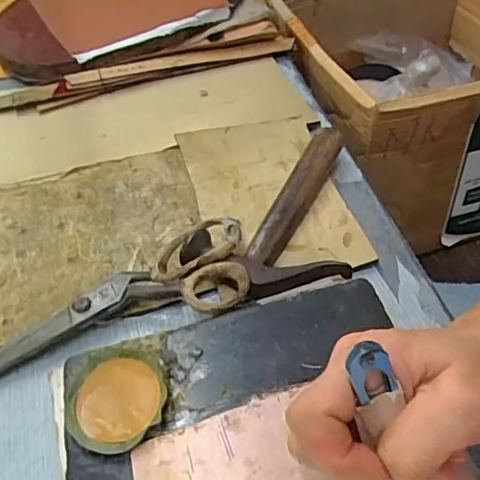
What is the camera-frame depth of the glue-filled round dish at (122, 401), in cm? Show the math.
Edges: (115, 348), (115, 455)
Real size across the line of sight ≈ 5.9 cm
Size in the image = 455 − 348 = 107 px
Focal length ≈ 540 px
Distance = focal length × real size ÷ size in the image = 540 × 5.9 ÷ 107 = 29.8 cm
